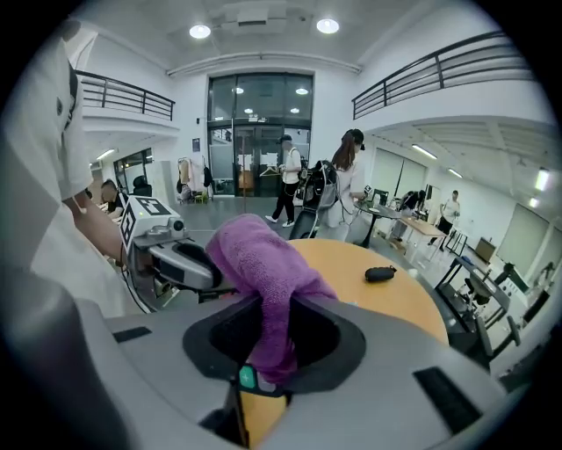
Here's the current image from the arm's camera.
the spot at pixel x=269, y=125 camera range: 362 centimeters
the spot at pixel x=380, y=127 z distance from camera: 204 centimeters
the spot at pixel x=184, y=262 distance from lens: 14 centimeters
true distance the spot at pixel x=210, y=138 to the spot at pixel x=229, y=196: 214 centimeters
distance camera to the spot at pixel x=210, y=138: 370 centimeters
